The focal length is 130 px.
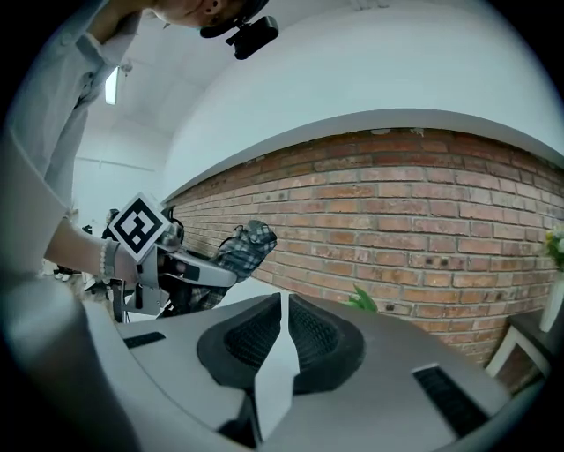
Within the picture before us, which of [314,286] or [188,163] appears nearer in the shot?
[314,286]

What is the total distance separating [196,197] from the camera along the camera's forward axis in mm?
1376

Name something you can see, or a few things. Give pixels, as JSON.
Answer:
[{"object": "umbrella", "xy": [242, 247]}]

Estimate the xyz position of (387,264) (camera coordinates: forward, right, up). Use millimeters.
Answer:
(387, 367, -135)

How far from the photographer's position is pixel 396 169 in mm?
383

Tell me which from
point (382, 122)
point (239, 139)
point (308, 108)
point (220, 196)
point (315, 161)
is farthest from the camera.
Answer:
point (220, 196)

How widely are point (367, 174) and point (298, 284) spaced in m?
0.550

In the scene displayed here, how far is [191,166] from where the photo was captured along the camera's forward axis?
1.131m

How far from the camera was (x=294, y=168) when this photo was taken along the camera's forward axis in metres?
0.625

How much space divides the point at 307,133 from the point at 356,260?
54.8 cm

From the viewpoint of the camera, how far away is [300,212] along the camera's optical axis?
0.599 metres

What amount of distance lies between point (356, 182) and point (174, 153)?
2861 millimetres

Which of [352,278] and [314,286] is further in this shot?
[314,286]

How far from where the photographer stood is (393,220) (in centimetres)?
38.7

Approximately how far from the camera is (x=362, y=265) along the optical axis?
0.435 meters

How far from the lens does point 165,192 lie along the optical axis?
2.003m

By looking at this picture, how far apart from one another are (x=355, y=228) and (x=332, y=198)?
0.493ft

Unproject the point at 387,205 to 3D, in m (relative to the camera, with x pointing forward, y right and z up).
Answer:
(0.402, 0.375, 0.073)
